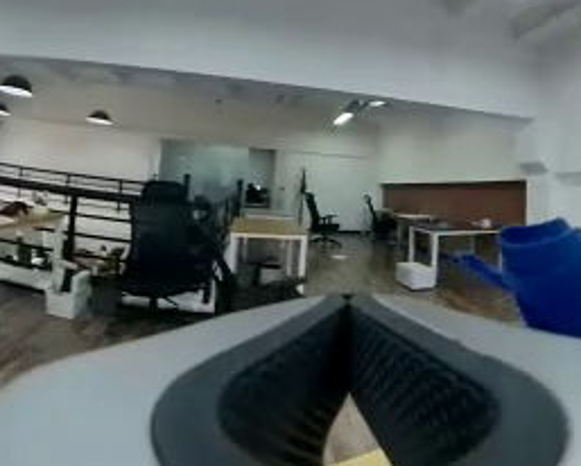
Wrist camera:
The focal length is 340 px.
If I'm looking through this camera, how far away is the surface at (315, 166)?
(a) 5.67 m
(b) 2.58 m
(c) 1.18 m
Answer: (a) 5.67 m
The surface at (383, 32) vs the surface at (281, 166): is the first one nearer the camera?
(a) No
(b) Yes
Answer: (b) Yes
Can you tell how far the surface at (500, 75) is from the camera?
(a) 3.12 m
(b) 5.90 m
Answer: (a) 3.12 m
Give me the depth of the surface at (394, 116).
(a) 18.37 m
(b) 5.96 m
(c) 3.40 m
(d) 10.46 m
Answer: (b) 5.96 m
